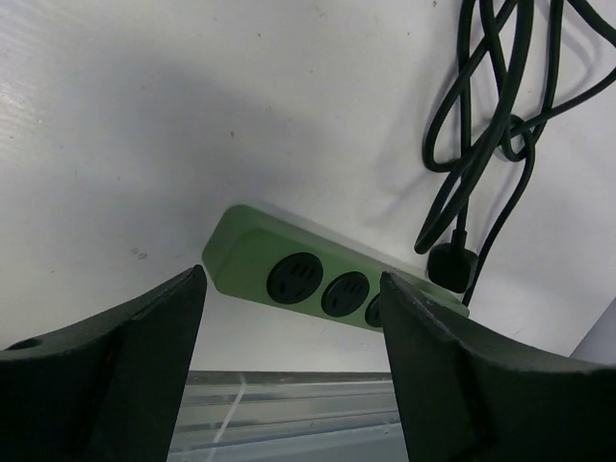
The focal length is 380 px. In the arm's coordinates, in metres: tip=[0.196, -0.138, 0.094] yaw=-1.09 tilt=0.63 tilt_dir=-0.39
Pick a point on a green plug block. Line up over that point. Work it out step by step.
Green plug block: at (251, 241)
Spot straight below the gripper: (224, 200)
Offset right in the image ≈ 0.004 m
Offset up in the image ≈ -0.013 m
Image right, in the arm's axes = (cos(yaw), sin(yaw)) = (cos(-1.09), sin(-1.09)) = (0.462, -0.887)
Image up, in the arm's axes = (-sin(yaw), cos(yaw)) = (0.887, 0.462)
Move = offset right × image right + offset up × image up = 0.004 × (0.462, -0.887) + (-0.013) × (0.887, 0.462) = (-0.010, -0.010) m
New position = tip + move = (0.196, -0.138) + (-0.010, -0.010) = (0.186, -0.148) m
Length of the move = √((-0.010)² + (-0.010)²) = 0.014 m
Lined up before the move (within 0.02 m)? 0.014 < 0.02, so yes
